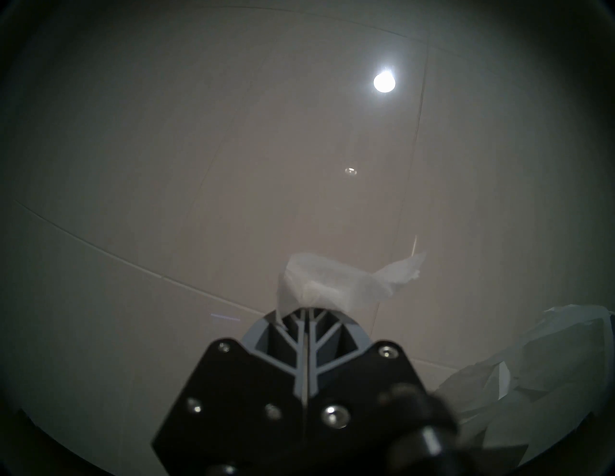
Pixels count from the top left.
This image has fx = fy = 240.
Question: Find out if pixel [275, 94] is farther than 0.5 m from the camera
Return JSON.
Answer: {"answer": false}

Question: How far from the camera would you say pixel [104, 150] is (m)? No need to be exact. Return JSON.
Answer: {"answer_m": 0.36}

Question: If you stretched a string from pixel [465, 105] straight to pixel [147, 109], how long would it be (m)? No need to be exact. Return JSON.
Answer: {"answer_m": 0.58}

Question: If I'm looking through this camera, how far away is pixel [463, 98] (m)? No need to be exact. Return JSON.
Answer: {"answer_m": 0.38}

